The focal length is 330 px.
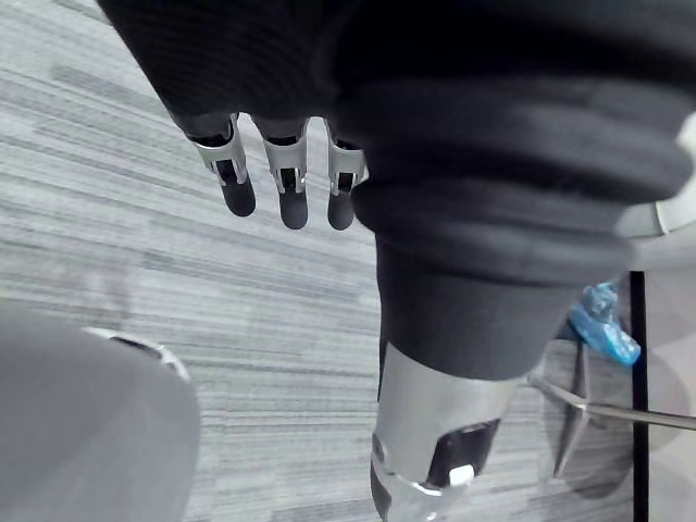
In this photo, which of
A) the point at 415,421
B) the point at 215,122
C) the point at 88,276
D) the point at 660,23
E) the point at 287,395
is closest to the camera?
the point at 660,23

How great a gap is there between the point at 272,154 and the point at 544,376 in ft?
3.715

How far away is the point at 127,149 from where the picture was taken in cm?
51.5

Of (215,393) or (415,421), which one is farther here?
(215,393)

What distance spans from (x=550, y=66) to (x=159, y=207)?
600mm

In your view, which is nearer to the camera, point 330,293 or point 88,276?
point 88,276

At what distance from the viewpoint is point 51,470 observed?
0.498 ft

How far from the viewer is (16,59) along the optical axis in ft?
1.487

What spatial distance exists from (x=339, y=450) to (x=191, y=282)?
0.422 meters

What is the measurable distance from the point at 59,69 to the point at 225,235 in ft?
1.083

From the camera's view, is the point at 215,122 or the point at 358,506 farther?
the point at 358,506

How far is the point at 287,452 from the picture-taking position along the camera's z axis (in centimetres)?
59.1

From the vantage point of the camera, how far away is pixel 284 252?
630 millimetres

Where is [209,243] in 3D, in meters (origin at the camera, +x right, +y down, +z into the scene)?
(-0.251, -0.048, 0.563)

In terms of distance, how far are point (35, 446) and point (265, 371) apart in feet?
1.478

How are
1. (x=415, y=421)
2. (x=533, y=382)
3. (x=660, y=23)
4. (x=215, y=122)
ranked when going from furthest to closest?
(x=533, y=382) → (x=215, y=122) → (x=415, y=421) → (x=660, y=23)

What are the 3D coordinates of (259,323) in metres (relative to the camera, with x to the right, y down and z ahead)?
(-0.174, 0.094, 0.591)

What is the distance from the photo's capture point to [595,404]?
40.41 inches

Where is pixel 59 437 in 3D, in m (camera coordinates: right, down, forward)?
(-0.141, 0.079, 0.155)

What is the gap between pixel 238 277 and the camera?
0.581 m

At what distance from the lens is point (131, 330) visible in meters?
0.494

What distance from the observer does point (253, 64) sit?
0.211 ft

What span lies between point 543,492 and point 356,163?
120.5 centimetres
